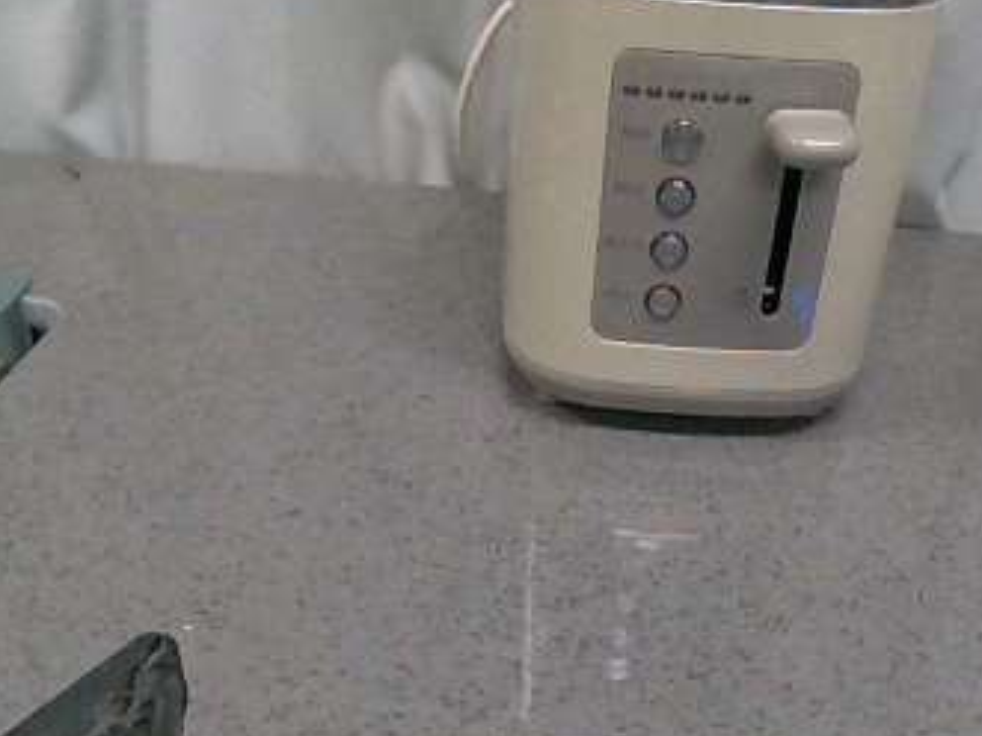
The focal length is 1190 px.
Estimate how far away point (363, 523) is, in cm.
43.5
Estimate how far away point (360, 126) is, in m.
0.709
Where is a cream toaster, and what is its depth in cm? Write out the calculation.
Pixel: (722, 25)
Endpoints: (511, 127), (905, 156)
Size in the image = √((905 − 511)² + (156 − 127)²) = 395 px
Real size ≈ 14.4 cm
Distance = focal length × real size ÷ size in the image = 1190 × 14.4 ÷ 395 = 43.4 cm
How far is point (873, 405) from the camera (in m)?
0.529
